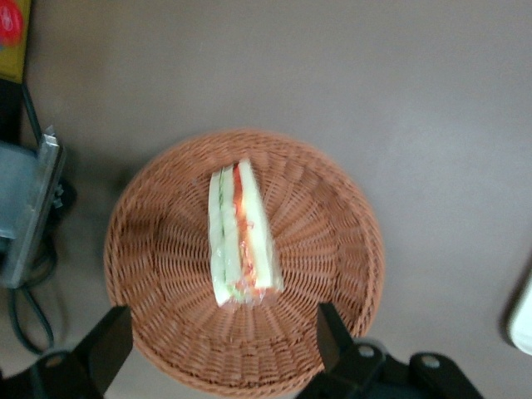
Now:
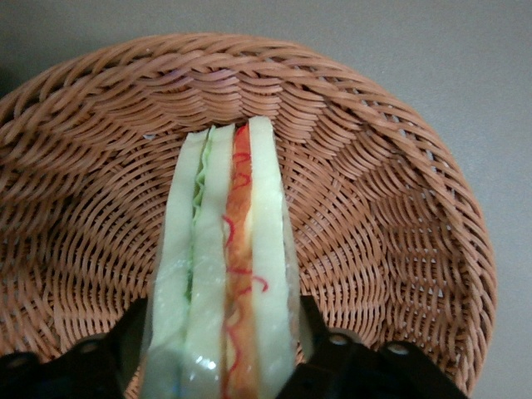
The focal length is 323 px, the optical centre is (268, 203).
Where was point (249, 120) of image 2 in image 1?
[238, 165]
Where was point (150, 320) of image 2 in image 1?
[206, 253]
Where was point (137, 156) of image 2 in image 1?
[190, 193]
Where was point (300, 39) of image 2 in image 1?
[257, 120]
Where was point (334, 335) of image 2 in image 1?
on the gripper
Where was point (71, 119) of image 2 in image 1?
[161, 181]
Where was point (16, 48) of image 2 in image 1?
[130, 155]
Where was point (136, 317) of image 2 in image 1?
on the gripper
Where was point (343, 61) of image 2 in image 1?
[281, 125]
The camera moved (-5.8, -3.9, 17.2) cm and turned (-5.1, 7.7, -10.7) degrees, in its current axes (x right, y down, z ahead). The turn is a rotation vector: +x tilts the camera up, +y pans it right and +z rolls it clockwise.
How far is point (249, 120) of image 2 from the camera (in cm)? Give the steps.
Same point in image 1: (238, 165)
Lens distortion: small
Corrected for the turn = (238, 165) rotated by (5.1, -7.7, 10.7) degrees = (203, 125)
Parallax in x = 203 - 249 = -46 px
Pixels from centre = 203 - 268 = -65 px
Depth = (focal length * move right - pixels from centre * move ahead) / parallax = (323 * (-5.8) - (-65) * 17.2) / (-46) = (-1873.4 - (-1118)) / (-46) = -755.4 / (-46) = 16.4 cm
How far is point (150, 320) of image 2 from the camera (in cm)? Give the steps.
Same point in image 1: (206, 253)
Lens distortion: small
Corrected for the turn = (206, 253) rotated by (5.1, -7.7, 10.7) degrees = (155, 209)
Parallax in y = 209 - 320 = -111 px
Pixels from centre = 209 - 203 = 6 px
Depth = (focal length * move down - pixels from centre * move ahead) / parallax = (323 * (-3.9) - 6 * 17.2) / (-111) = (-1259.7 - 103.2) / (-111) = -1362.9 / (-111) = 12.3 cm
